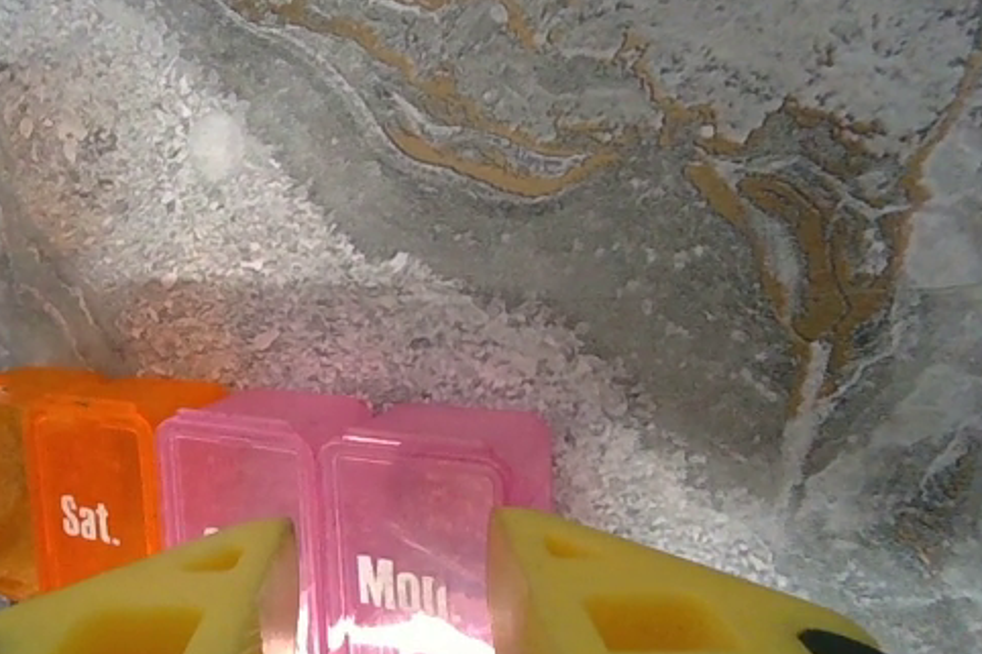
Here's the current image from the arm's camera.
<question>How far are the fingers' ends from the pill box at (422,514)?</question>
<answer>Approximately 1 centimeter.</answer>
